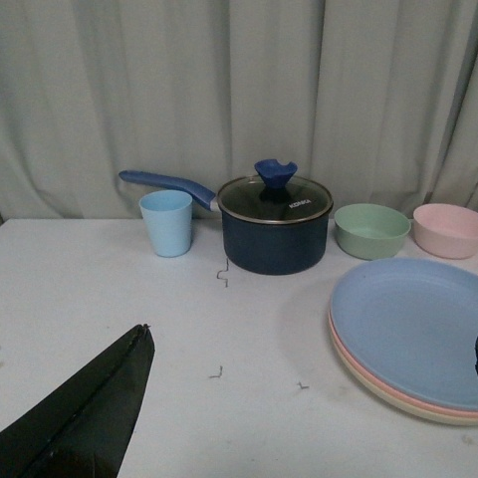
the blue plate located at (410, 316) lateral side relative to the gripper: Right.
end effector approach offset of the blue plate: 12 inches.
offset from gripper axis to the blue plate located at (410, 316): Right by 6 inches, down by 10 inches.
